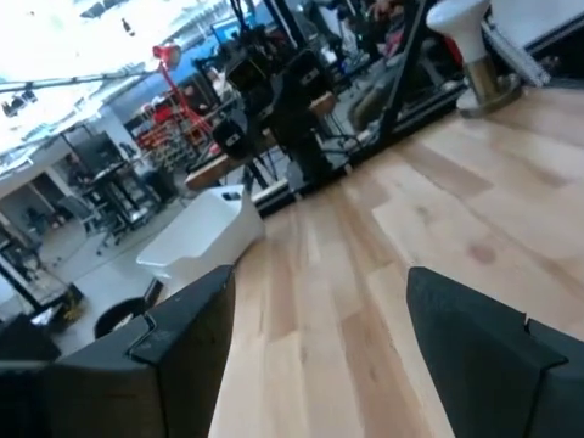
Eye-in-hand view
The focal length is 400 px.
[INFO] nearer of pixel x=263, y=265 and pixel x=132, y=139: Pixel x=263, y=265.
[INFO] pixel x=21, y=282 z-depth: 3.9 meters.
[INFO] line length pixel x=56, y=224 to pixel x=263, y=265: 5.0 meters.
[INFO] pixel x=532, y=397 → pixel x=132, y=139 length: 5.1 meters.
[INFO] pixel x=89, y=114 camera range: 4.6 meters.
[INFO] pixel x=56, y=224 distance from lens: 4.8 meters.
